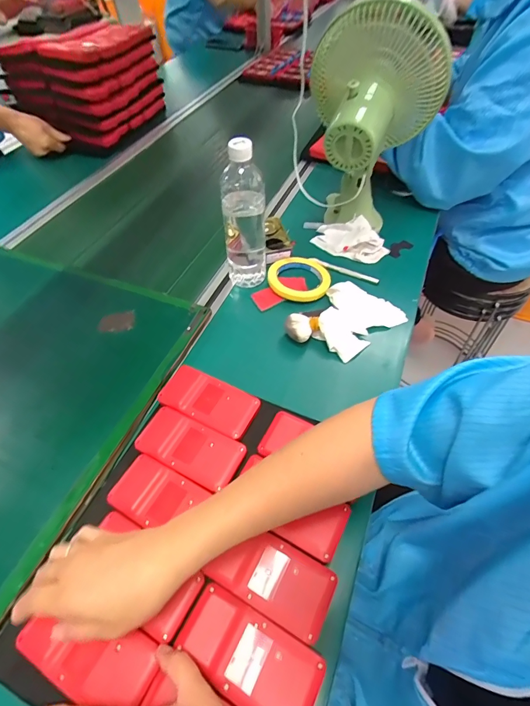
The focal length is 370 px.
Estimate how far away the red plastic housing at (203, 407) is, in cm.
46.0
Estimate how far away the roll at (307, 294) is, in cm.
61.0
